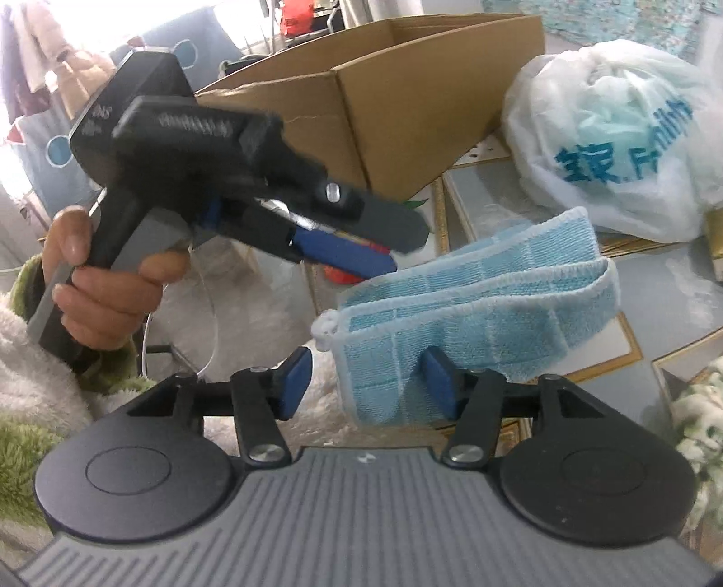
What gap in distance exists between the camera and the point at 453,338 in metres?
0.115

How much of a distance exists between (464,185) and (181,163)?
209 millimetres

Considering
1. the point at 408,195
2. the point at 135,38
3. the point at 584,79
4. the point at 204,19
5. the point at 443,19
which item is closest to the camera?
the point at 584,79

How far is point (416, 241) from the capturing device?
123 mm

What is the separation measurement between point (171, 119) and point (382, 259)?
121mm

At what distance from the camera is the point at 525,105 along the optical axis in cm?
19.2

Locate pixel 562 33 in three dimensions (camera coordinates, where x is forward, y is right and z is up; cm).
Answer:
(112.2, 96.7, 121.1)

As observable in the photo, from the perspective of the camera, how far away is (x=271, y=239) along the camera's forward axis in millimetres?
178

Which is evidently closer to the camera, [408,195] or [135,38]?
[408,195]

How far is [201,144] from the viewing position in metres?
0.090

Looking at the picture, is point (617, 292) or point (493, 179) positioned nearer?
point (617, 292)

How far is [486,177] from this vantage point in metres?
0.252

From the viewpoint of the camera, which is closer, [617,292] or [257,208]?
[617,292]

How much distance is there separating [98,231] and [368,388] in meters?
0.150

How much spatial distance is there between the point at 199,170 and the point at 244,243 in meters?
0.074

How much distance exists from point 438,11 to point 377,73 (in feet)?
5.060

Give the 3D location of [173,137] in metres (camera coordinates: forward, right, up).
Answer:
(0.090, -0.064, 0.046)

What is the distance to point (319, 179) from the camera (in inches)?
4.34

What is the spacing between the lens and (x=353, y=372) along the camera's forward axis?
0.117 meters

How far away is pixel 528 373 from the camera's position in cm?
12.2

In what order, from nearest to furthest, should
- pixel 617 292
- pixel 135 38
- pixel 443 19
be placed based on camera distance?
1. pixel 617 292
2. pixel 443 19
3. pixel 135 38

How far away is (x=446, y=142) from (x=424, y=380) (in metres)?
0.209

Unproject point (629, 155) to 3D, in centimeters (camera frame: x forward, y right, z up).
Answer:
(14.4, 15.4, 7.2)
